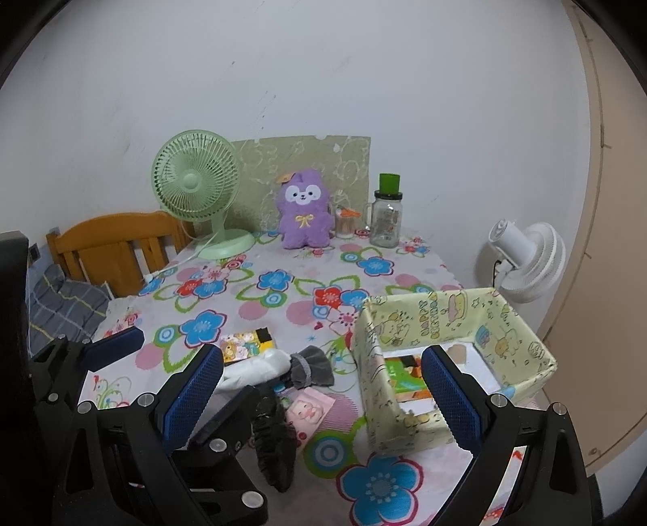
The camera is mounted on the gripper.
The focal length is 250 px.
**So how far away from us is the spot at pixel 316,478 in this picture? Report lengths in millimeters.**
184 millimeters.

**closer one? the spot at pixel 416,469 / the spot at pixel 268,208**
The spot at pixel 416,469.

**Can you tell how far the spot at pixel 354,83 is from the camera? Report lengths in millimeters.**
529 millimeters.

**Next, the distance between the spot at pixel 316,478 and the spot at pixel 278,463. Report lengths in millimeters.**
50 millimeters.

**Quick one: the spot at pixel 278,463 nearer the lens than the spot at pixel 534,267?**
Yes.

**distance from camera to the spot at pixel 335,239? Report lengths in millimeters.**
680 millimeters.

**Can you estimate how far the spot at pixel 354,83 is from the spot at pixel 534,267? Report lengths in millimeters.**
743 millimeters.

